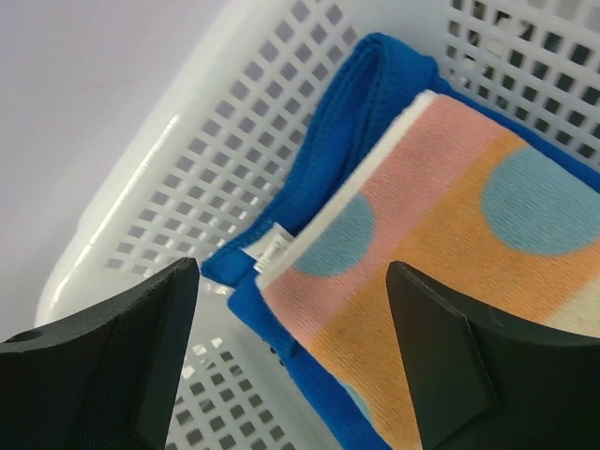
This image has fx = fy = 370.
Which one is closer up, the basket located at x=216, y=159 or the pastel polka-dot towel located at x=450, y=234? Answer: The pastel polka-dot towel.
How far is the royal blue towel located at x=337, y=112 from where the picture was taken? Answer: 0.189 m.
Tell me the distance between the basket located at x=216, y=159 and the royal blue towel located at x=337, y=112. Answer: 0.066 m.
